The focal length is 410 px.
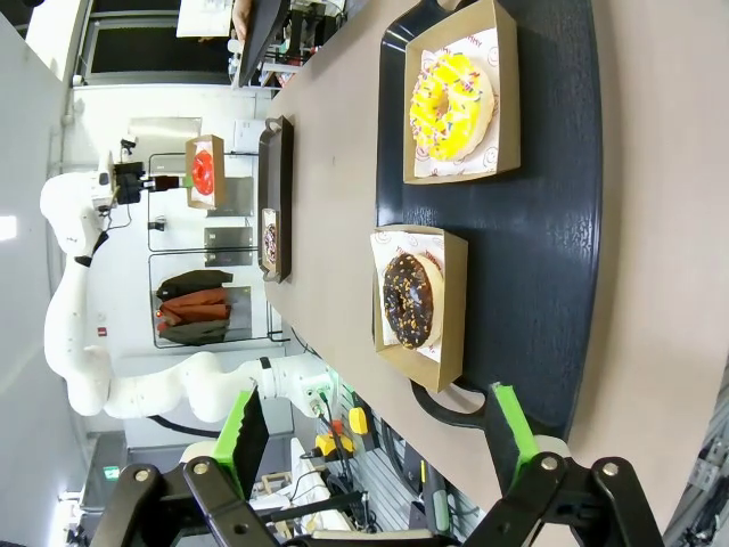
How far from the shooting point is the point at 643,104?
7.69 inches

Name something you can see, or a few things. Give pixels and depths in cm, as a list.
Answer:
- yellow donut (452,105): 30.6 cm

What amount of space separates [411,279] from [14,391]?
3321mm

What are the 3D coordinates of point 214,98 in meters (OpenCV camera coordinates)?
(-1.601, -1.967, 3.896)

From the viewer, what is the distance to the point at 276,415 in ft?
15.520

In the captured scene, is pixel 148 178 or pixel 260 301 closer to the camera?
pixel 148 178

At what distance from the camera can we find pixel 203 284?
401.5 centimetres

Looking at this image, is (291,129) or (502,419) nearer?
(502,419)

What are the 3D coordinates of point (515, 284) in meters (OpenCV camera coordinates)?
(0.117, 0.000, 0.309)

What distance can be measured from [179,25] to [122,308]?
2.785m

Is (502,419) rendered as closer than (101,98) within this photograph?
Yes

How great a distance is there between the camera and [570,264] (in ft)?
0.850

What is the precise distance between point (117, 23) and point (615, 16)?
500.3cm

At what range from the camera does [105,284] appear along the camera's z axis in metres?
3.680

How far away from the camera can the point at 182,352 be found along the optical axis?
4075mm

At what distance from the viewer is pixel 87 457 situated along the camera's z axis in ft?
11.679

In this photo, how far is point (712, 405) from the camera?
16.6 centimetres

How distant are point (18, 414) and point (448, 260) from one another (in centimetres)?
343.2
